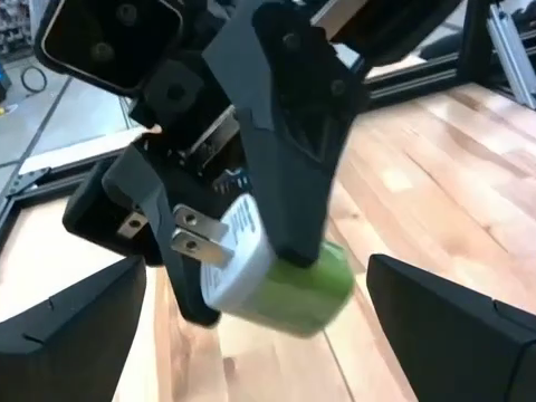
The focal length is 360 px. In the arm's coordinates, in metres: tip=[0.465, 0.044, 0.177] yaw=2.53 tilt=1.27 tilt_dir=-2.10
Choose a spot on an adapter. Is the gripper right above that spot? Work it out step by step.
Adapter: pixel (278, 274)
Spot straight below the gripper: (258, 267)
Offset right in the image ≈ 0.006 m
Offset up in the image ≈ -0.016 m
Image right, in the arm's axes = (cos(yaw), sin(yaw)) = (cos(2.53), sin(2.53)) = (-0.819, 0.574)
Image up, in the arm's axes = (-sin(yaw), cos(yaw)) = (-0.574, -0.819)
Move = offset right × image right + offset up × image up = 0.006 × (-0.819, 0.574) + (-0.016) × (-0.574, -0.819) = (0.004, 0.017) m
New position = tip + move = (0.465, 0.044) + (0.004, 0.017) = (0.469, 0.061) m
Distance to move = √(0.004² + 0.017²) = 0.017 m
Lined up (within 0.02 m)? 0.017 < 0.02, so yes
